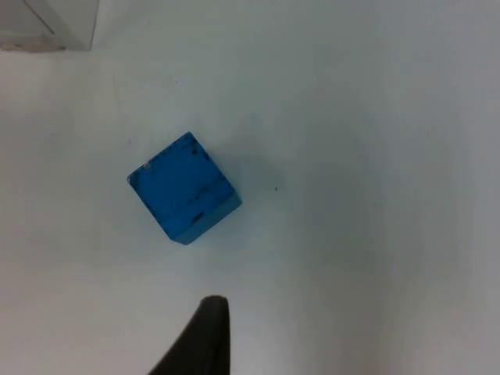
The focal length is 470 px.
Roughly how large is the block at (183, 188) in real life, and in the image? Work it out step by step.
True span ≈ 6.1 cm
Opposite edges: (158, 154), (211, 226)
Span in pixels = √((211 − 158)² + (226 − 154)²) = 89 px
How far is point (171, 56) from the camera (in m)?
0.357
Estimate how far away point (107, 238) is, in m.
0.336
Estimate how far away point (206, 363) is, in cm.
8.6
